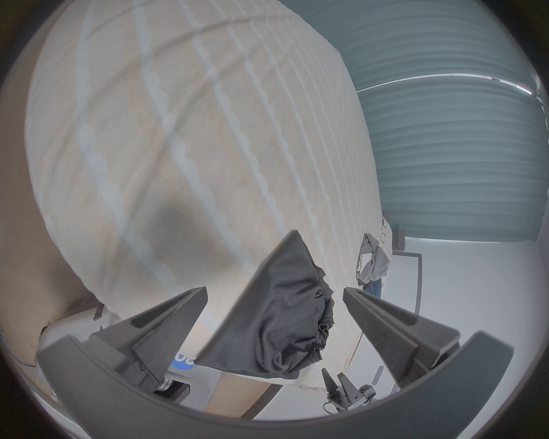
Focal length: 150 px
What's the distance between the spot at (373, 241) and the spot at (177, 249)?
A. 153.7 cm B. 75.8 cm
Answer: B. 75.8 cm
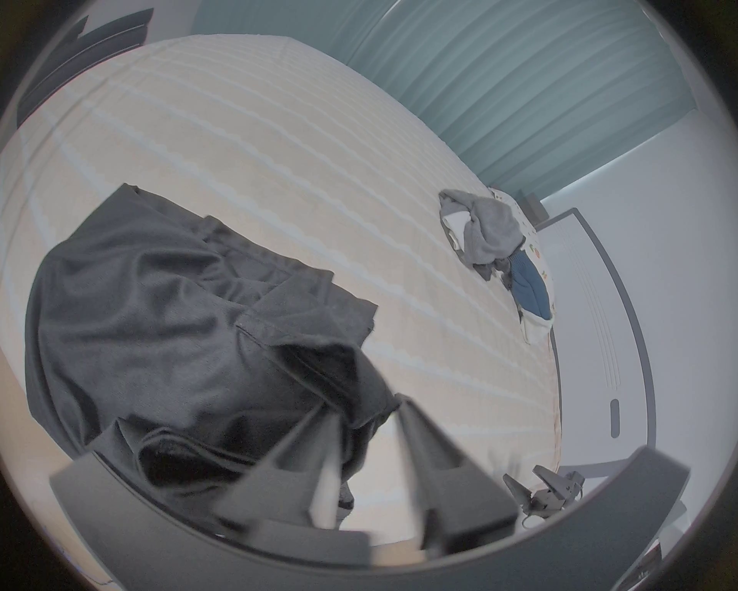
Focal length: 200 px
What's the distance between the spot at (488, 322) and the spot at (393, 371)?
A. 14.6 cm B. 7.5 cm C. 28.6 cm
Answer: C. 28.6 cm
